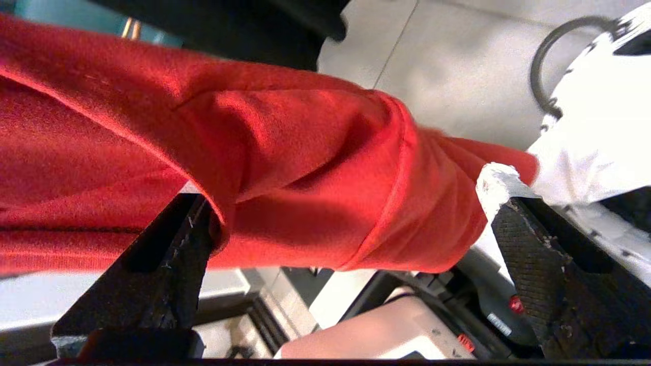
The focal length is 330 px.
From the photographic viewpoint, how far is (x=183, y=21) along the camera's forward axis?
405mm

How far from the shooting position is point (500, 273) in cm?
55.8

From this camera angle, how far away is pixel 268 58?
19.29 inches
